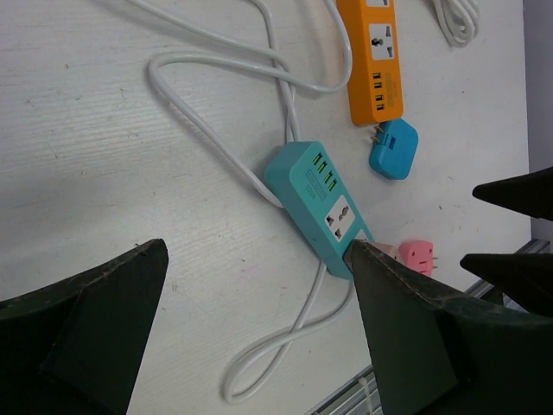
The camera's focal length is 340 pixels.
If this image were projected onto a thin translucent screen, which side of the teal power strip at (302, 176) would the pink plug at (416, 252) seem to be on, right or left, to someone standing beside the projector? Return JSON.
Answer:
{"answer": "right"}
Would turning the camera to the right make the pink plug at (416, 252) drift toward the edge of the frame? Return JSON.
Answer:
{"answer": "no"}
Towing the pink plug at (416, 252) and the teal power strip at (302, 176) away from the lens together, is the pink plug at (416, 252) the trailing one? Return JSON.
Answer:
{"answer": "no"}
